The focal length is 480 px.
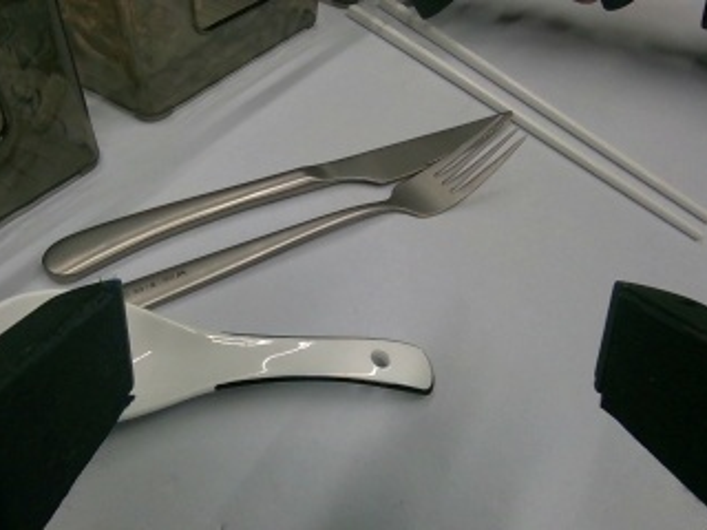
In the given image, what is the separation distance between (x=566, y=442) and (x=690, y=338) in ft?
0.311

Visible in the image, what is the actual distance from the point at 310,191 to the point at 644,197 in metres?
0.162

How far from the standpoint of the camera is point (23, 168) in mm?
171

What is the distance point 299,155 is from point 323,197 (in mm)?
30

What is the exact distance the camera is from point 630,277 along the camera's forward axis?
205 mm

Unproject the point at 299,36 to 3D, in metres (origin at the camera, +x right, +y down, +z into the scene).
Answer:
(-0.034, -0.144, 0.299)

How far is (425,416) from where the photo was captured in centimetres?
15.2

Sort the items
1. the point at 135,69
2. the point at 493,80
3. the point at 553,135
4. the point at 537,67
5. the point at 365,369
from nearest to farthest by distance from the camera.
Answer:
the point at 365,369, the point at 135,69, the point at 553,135, the point at 493,80, the point at 537,67

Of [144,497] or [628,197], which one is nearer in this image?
[144,497]

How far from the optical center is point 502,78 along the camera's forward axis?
29.7 cm

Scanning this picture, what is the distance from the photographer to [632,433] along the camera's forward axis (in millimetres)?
84

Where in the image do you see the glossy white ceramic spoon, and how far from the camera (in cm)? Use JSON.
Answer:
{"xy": [272, 363], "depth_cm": 15.3}

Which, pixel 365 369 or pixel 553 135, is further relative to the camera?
pixel 553 135

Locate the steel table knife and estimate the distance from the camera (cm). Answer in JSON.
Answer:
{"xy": [272, 188], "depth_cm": 20.1}

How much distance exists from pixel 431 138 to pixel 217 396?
164 millimetres

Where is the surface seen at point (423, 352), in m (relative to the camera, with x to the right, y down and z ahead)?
(0.023, 0.030, 0.165)

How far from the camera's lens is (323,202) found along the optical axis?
206 millimetres

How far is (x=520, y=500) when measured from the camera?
0.140 meters

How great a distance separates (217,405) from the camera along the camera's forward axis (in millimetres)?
143
